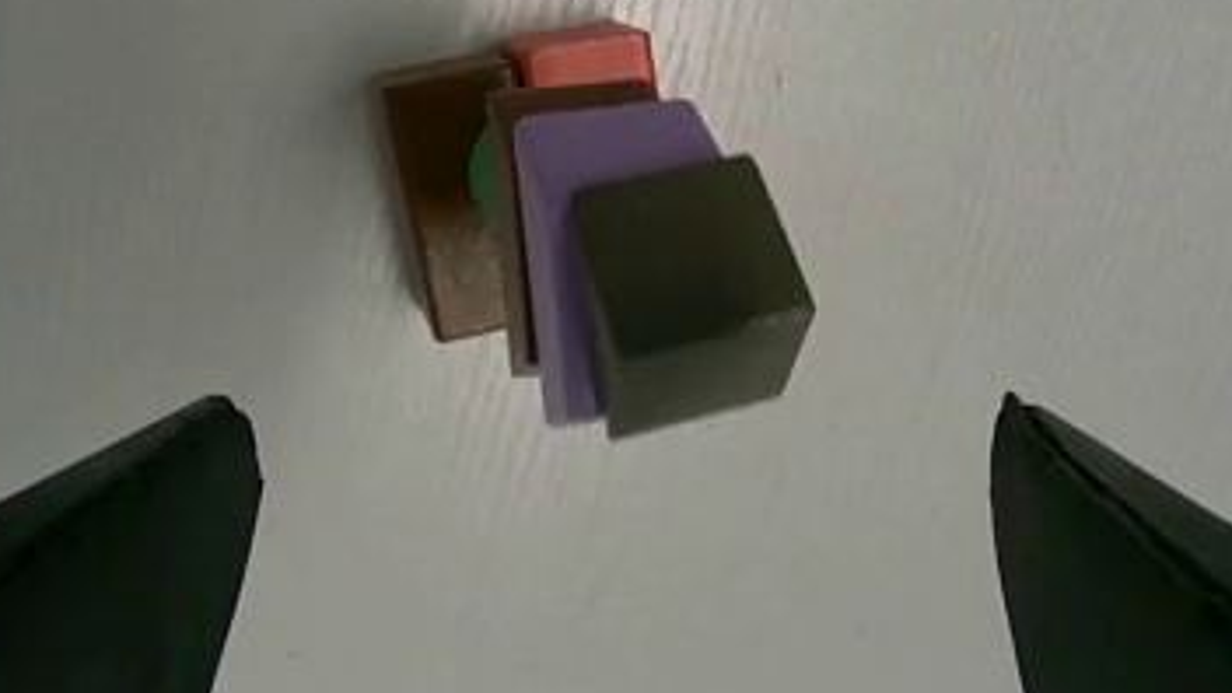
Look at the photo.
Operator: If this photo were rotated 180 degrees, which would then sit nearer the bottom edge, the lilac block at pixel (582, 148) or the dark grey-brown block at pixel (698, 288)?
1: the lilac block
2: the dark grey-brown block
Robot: 1
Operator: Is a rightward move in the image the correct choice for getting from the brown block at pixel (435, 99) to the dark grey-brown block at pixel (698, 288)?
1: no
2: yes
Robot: 2
